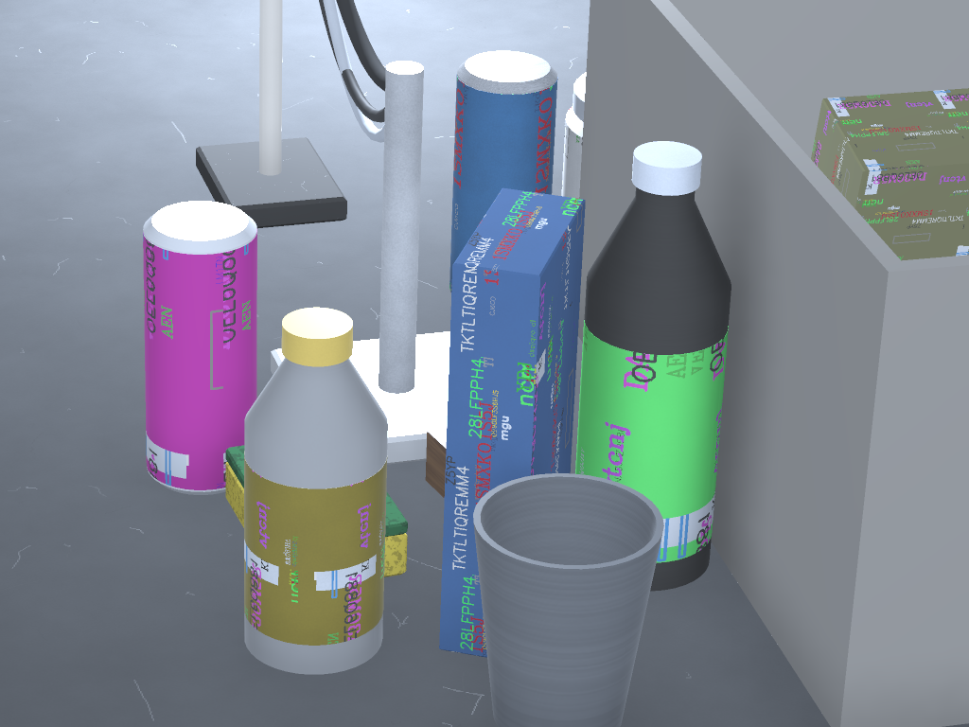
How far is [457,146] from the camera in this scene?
163.9 cm

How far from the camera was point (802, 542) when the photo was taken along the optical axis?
133.9 cm

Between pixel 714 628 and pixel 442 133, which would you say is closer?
pixel 714 628

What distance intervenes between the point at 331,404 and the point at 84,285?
0.416m

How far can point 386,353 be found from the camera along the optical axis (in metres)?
1.543

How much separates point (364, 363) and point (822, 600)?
13.59 inches

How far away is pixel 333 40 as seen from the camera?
1601mm

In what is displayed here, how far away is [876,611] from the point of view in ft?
4.236

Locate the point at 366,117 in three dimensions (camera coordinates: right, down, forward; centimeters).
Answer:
(-5.9, -12.4, 156.3)

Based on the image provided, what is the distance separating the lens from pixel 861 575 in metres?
1.280

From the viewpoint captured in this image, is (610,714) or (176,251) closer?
(610,714)

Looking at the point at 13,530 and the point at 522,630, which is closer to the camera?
the point at 522,630

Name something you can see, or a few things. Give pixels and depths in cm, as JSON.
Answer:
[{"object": "cup", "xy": [559, 611], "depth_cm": 125.9}]

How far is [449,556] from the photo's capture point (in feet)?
4.412

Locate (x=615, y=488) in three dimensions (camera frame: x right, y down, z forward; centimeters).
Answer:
(5.5, 5.3, 131.0)

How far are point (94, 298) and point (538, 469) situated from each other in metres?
0.417

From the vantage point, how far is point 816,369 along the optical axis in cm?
130.4

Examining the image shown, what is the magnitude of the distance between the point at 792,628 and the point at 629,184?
27.7 cm
